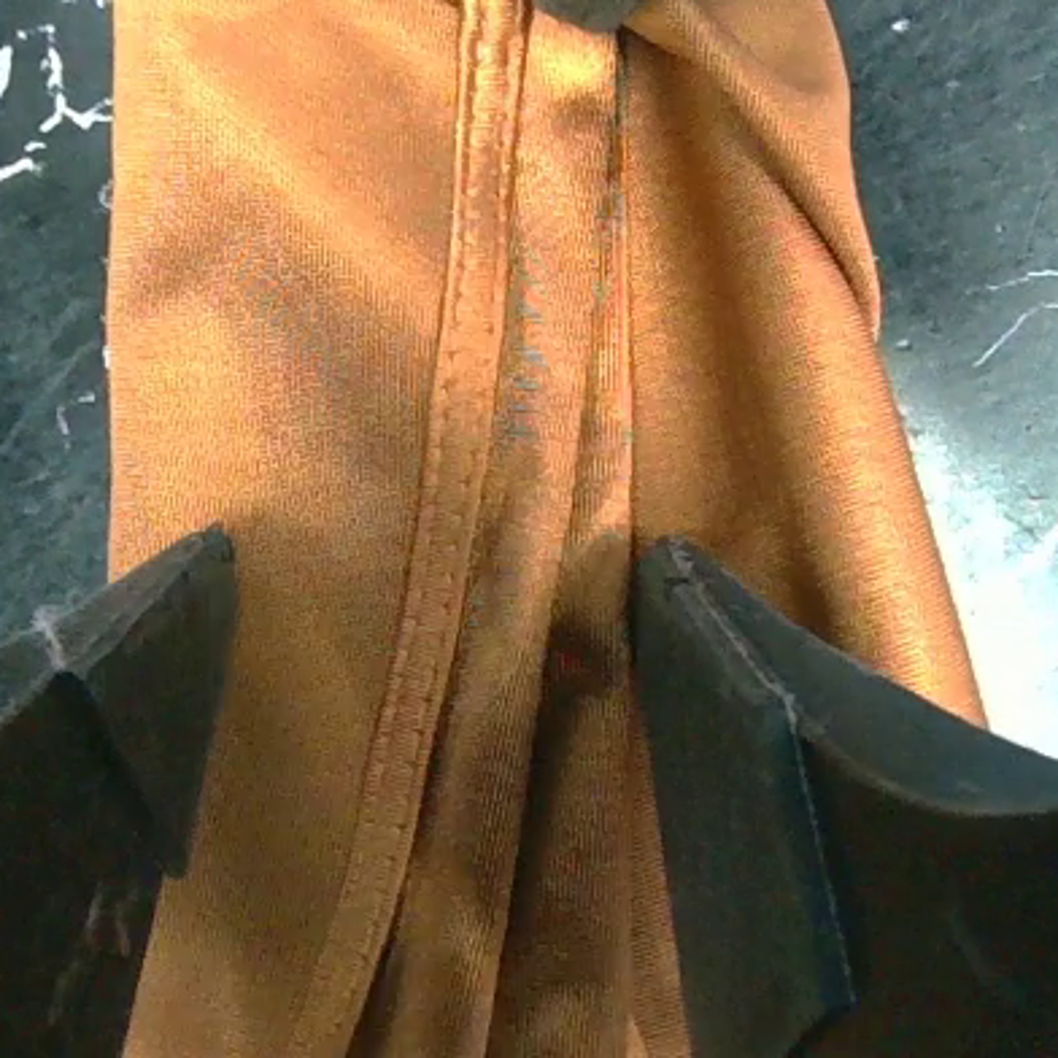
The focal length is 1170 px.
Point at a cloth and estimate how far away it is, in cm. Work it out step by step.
Location: (495, 295)
Opposite edges: (112, 413), (892, 404)
Size in the image = sqrt((892 - 112)^2 + (413 - 404)^2) = 780 px
Physical size ≈ 9.8 cm
Distance from the camera = focal length * physical size / size in the image = 1170 * 9.8 / 780 = 14.7 cm
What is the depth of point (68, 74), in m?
0.18
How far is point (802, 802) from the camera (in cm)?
7.1
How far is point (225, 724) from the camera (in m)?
0.15
